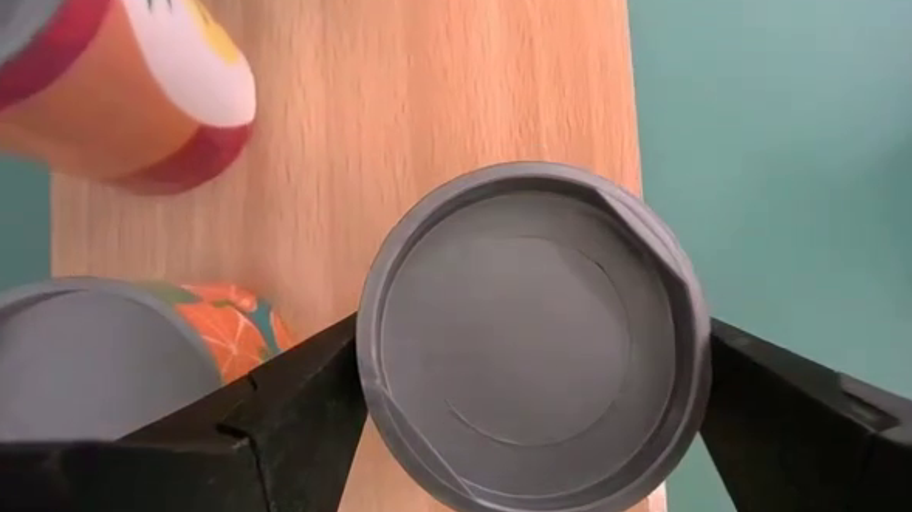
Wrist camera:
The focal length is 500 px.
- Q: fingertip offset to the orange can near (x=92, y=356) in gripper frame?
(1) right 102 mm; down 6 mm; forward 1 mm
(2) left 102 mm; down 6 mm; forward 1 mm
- (2) left 102 mm; down 6 mm; forward 1 mm
